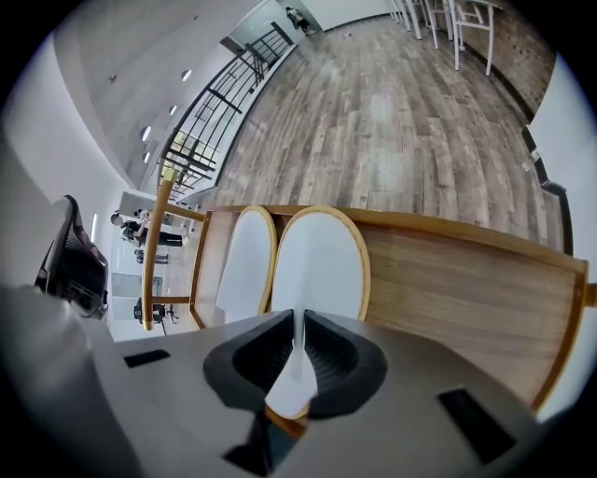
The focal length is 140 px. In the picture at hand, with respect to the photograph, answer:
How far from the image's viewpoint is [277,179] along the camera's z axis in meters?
1.230

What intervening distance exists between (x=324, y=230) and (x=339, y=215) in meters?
0.018

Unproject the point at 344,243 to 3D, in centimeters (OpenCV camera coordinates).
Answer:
(3.7, 0.0, 10.7)

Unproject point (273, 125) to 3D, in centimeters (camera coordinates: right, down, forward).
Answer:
(-30.6, -151.0, 149.2)

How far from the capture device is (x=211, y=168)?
2.048 metres

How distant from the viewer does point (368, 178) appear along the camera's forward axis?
2.500ft

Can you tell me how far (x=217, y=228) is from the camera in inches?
11.64

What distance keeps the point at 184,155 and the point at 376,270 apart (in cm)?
273.7

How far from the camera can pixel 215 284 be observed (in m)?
0.262

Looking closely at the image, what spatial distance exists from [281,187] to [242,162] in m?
1.019

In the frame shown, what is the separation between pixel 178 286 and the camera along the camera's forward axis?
2.851 m

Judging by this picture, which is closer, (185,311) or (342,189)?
(342,189)

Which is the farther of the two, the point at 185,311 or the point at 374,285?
the point at 185,311

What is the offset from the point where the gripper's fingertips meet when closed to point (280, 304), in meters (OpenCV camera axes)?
(-0.009, 0.003, 0.016)

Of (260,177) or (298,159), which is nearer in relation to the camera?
(298,159)

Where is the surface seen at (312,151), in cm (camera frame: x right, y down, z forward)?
(12.6, -75.8, 104.6)

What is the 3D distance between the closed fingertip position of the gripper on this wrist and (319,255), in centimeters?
5.0

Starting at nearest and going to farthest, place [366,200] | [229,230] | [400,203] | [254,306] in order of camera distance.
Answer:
[254,306]
[229,230]
[400,203]
[366,200]

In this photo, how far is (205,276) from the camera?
0.976 feet

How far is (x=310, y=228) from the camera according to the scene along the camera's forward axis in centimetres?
12.1

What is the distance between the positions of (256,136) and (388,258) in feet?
7.448

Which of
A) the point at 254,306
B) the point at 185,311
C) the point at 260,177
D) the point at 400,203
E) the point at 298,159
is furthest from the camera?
the point at 185,311

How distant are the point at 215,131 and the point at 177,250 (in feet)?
10.594

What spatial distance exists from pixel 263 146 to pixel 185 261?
283.0 centimetres

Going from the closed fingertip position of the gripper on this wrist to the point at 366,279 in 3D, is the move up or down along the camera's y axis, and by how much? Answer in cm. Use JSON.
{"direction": "up", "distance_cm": 2.5}

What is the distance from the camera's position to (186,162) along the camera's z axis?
1.753 meters

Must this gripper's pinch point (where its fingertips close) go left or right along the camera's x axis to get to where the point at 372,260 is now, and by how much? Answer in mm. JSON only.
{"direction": "right", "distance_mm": 74}
